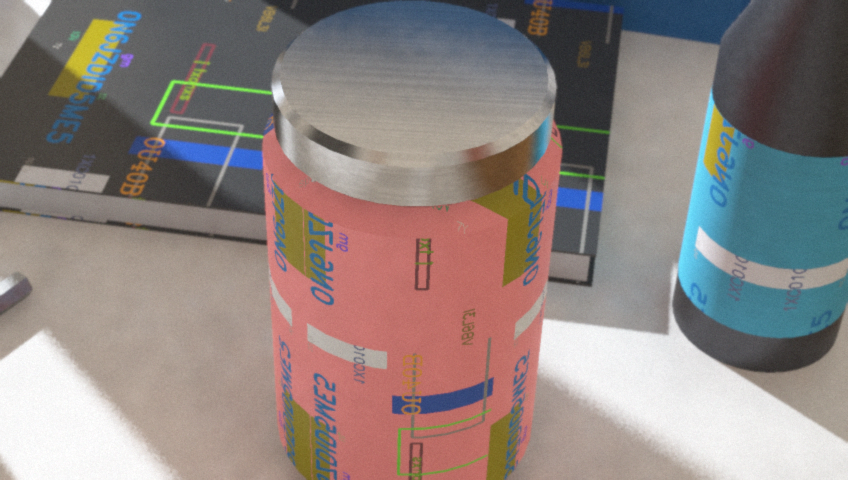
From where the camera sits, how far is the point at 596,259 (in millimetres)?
489

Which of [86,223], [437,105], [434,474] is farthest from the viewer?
[86,223]

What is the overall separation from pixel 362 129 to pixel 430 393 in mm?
74

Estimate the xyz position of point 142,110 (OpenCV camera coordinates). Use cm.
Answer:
(-9.8, -4.5, 52.0)

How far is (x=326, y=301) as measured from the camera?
1.168ft

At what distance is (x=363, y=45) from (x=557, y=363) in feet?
0.453

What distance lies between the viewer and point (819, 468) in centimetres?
42.4

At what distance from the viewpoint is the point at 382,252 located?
339mm

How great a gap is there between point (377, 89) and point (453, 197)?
0.032 metres

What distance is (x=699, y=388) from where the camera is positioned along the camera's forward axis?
0.446 m

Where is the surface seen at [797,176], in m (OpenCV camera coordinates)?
(0.101, -0.017, 0.403)

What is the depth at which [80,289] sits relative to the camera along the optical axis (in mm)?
471

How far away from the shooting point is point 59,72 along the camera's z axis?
0.536 metres

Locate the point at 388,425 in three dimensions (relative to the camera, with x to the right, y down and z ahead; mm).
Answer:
(-9, 47, 377)

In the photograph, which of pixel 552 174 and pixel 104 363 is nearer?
pixel 552 174

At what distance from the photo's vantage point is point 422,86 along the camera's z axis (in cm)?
34.5

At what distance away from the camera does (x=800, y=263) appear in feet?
1.386

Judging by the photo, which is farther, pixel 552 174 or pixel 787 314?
pixel 787 314

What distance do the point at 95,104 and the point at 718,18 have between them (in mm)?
239

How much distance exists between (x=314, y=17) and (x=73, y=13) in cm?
9.1

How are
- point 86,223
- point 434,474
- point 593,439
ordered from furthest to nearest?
point 86,223, point 593,439, point 434,474

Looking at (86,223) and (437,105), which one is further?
(86,223)
